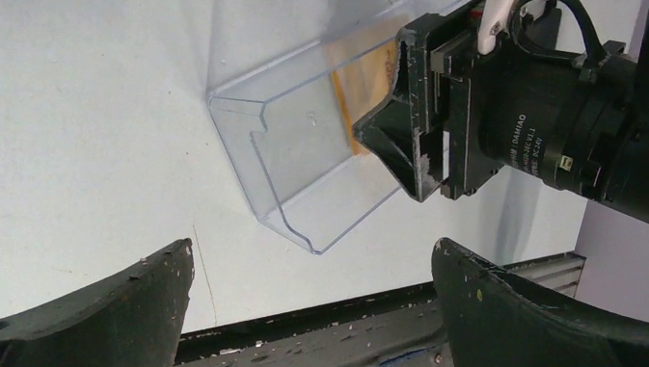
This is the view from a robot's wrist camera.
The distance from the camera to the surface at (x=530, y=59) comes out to 187 mm.
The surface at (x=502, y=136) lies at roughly 192 mm from the camera.
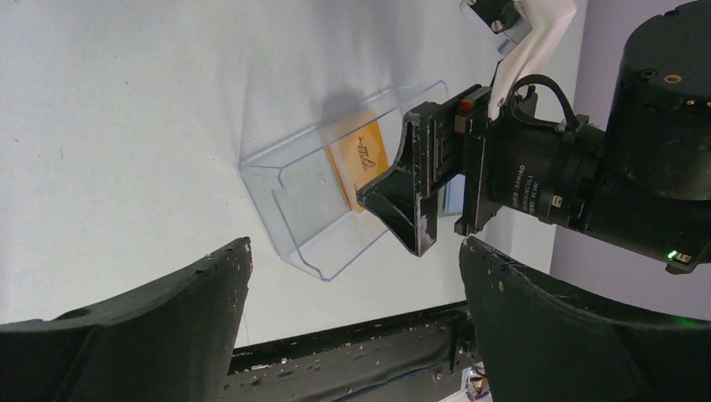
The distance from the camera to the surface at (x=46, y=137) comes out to 200 mm.
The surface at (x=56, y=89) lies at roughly 200 mm from the camera.
